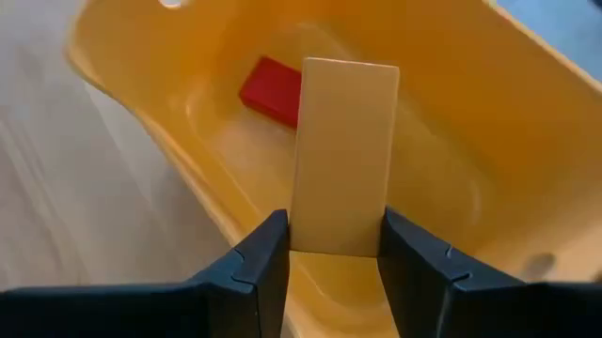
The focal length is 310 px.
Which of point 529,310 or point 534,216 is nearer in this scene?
point 529,310

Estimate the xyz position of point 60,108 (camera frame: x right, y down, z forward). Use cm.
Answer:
(-16.9, -4.2, 20.8)

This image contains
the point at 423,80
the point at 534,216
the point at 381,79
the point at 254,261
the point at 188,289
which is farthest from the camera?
the point at 423,80

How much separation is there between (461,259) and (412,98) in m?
0.137

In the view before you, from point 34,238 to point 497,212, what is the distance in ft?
0.886

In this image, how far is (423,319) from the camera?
69 mm

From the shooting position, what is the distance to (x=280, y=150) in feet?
0.612

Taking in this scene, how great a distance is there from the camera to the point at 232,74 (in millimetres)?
198

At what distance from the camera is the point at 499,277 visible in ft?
0.200

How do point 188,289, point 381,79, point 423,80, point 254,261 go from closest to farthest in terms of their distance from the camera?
point 188,289
point 254,261
point 381,79
point 423,80

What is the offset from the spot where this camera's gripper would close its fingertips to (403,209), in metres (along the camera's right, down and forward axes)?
(0.043, 0.004, 0.063)

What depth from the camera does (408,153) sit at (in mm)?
180

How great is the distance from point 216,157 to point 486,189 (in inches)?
6.12

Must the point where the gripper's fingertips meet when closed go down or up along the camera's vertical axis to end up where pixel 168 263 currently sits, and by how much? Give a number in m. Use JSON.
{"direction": "down", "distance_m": 0.037}

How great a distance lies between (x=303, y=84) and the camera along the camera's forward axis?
0.094 metres

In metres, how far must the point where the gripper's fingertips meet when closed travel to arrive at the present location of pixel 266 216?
0.076

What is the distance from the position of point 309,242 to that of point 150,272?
0.425 feet

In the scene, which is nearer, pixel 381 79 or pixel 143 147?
pixel 381 79

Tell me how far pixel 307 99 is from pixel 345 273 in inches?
4.23

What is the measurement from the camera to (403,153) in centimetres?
18.0

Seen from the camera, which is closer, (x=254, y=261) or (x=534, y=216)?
(x=254, y=261)

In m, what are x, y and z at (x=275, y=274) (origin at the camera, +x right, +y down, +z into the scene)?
(-0.008, 0.026, 0.076)

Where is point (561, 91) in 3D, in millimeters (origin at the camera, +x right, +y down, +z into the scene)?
(101, -31, 121)

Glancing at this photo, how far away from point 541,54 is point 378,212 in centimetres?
9.4

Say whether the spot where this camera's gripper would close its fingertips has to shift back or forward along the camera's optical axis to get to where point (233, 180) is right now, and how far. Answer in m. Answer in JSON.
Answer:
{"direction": "forward", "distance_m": 0.073}

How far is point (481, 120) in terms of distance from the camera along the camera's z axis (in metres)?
0.159

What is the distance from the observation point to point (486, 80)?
14.6 cm
